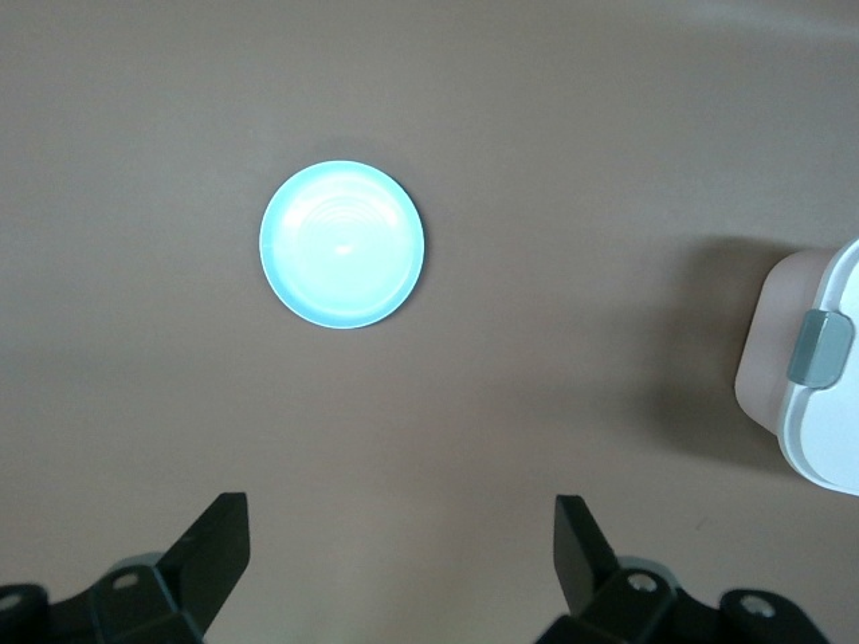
Prompt: What's the z-distance of the empty light-blue plate from the camera? (in centimetres)
Response: 58.8

Prompt: would the empty light-blue plate be more than 32 cm across
Return a boolean.
Response: false

Prompt: Estimate how far from the lens the white lidded box is. (in centimetres)
Response: 43.7

